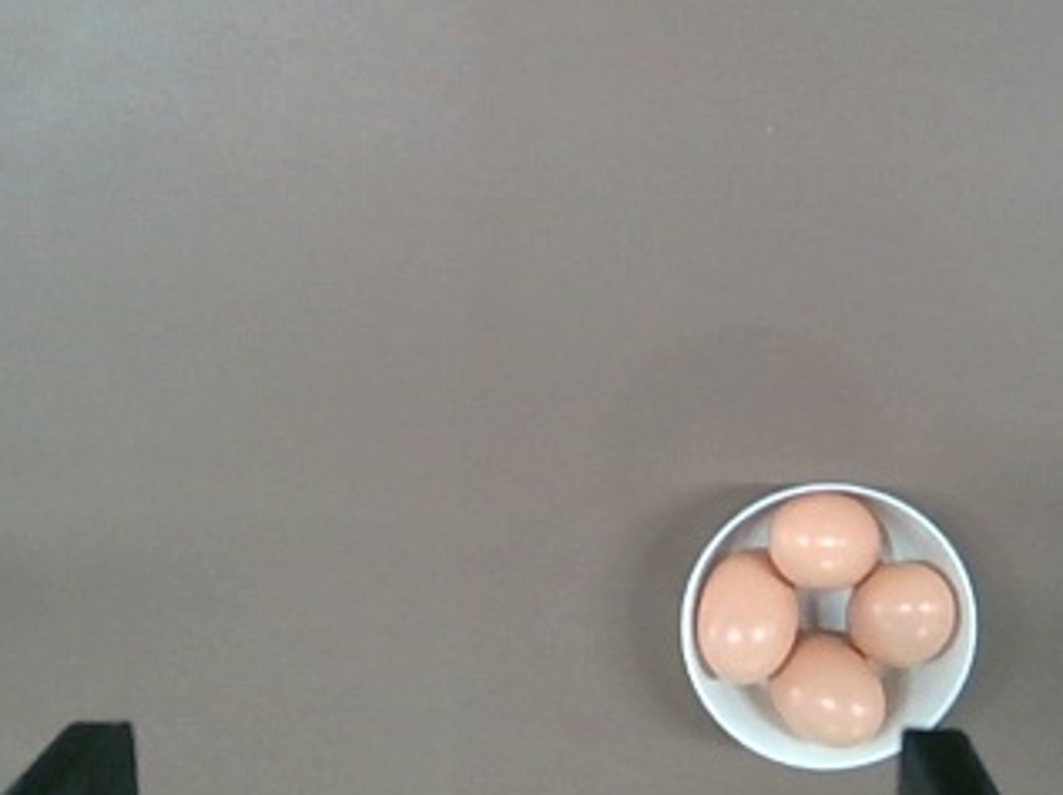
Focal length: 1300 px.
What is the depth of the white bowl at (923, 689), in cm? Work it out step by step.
True size ~ 11.9 cm
Opposite edges: (682, 627), (974, 627)
Apparent size = 974 - 682 = 292 px
Distance from the camera = focal length * true size / apparent size = 1300 * 11.9 / 292 = 53.0 cm
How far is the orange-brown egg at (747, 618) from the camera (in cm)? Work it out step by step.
True size ~ 5.0 cm
Opposite edges: (747, 555), (747, 682)
Apparent size = 682 - 555 = 127 px
Distance from the camera = focal length * true size / apparent size = 1300 * 5.0 / 127 = 51.2 cm
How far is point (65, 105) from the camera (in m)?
0.560
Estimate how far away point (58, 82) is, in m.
0.559
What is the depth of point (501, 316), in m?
0.563
